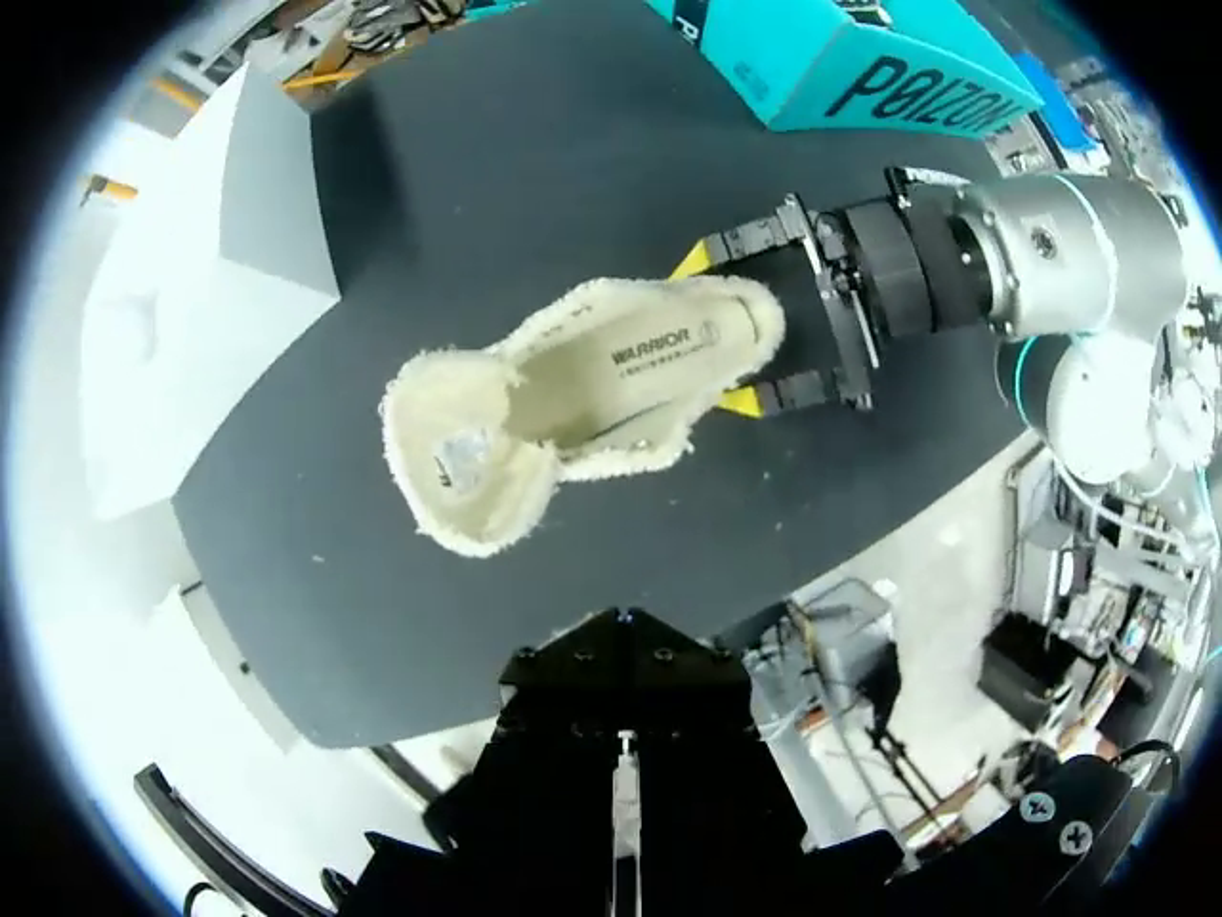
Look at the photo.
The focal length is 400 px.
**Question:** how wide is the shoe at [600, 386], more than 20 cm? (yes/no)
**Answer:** No.

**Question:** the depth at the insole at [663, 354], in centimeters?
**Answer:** Approximately 25.4 cm.

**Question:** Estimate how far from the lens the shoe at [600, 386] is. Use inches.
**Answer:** Approximately 10.0 in.

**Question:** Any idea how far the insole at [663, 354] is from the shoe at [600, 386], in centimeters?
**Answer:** Approximately 4.6 cm.

